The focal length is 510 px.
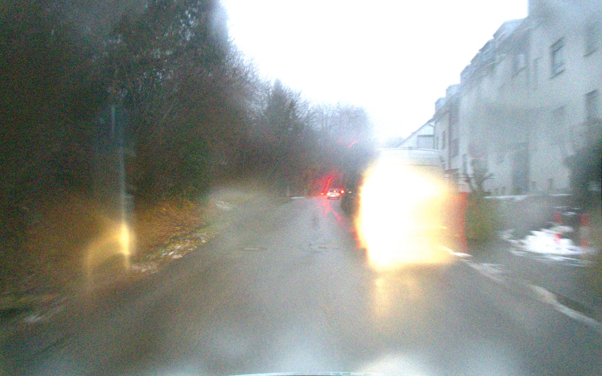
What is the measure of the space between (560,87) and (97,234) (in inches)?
741

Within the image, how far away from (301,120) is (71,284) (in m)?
41.3

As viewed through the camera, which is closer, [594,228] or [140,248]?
[594,228]

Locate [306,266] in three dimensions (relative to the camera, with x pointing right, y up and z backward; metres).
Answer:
(0.02, -1.50, -9.82)

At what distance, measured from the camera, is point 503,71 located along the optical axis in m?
28.9

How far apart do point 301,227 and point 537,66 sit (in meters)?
14.0

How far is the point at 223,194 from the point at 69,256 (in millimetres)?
19338

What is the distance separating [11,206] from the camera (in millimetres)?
8963

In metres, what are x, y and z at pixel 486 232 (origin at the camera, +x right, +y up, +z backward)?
(4.95, -1.25, -13.87)

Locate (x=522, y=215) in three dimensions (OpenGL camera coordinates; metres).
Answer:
(6.21, -0.82, -14.50)

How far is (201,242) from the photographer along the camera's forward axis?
13.4 meters

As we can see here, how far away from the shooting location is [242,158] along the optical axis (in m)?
34.0

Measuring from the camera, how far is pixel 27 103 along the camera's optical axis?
903 cm

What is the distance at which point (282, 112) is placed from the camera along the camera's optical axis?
45.2 m

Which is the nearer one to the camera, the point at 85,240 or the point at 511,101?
the point at 85,240

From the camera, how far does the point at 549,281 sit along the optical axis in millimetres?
8229

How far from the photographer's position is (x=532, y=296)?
7.37 m

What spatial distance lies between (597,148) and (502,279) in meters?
2.66

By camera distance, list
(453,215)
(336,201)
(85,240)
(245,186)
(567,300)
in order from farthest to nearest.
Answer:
(336,201) > (245,186) > (453,215) > (85,240) > (567,300)

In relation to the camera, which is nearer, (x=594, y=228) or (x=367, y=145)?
(x=594, y=228)

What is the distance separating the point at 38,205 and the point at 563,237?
11.5 meters

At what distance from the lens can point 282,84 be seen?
55.2 m

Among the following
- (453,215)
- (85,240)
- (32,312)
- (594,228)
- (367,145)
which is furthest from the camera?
(453,215)
